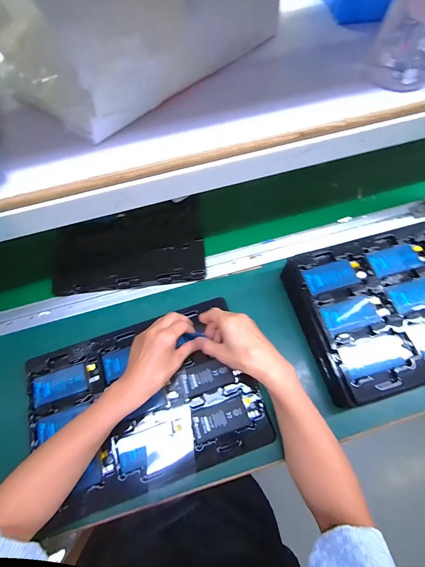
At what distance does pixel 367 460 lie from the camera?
1.530m

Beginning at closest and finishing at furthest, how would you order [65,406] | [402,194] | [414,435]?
[65,406] < [402,194] < [414,435]

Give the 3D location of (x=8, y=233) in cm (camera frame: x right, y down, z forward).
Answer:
(-23.6, -5.8, 32.2)

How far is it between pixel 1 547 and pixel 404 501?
188.5 centimetres

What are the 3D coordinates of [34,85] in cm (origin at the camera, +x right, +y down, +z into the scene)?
(-20.2, -22.5, 31.6)

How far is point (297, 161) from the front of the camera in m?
0.357

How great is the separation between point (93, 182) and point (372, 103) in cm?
33.7

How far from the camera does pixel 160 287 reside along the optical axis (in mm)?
494

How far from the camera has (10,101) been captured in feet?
1.177

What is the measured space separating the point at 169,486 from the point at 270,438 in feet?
0.491

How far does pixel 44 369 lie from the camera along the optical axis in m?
0.433

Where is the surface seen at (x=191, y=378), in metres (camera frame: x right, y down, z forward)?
(-0.032, 0.146, 0.427)

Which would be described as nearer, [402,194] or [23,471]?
[23,471]

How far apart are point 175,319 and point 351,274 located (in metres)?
0.281

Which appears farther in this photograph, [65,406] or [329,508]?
[65,406]

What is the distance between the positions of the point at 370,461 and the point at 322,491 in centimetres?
155.9

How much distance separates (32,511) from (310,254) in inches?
19.68

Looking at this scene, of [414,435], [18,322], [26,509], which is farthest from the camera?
[414,435]

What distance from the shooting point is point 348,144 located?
0.351 meters

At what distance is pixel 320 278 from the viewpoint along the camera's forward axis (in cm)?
43.0

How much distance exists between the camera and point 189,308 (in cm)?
48.3

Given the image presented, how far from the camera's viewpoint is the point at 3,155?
0.309 metres

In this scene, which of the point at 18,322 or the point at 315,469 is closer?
the point at 315,469
